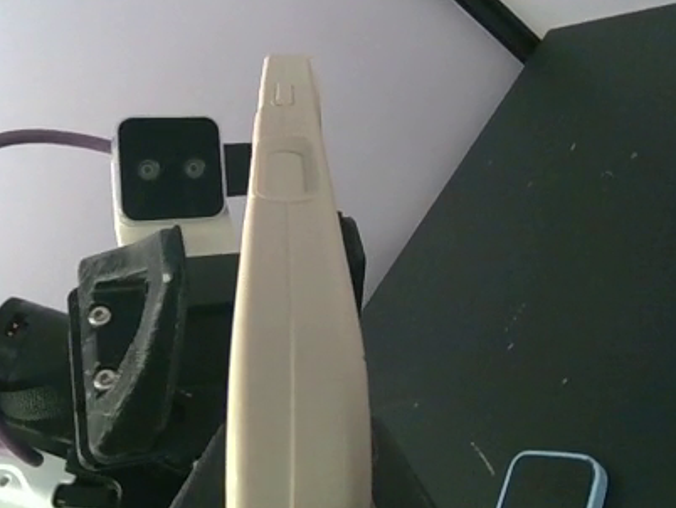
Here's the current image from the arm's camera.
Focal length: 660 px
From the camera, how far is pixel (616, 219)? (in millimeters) About 583 millimeters from the camera.
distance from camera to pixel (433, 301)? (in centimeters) 73.3 centimeters from the camera.
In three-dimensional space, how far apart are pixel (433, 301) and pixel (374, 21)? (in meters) Around 0.377 meters.
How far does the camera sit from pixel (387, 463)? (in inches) It's about 3.0 inches away.
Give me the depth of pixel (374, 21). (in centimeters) It's 84.9 centimeters away.
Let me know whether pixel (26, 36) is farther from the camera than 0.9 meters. No
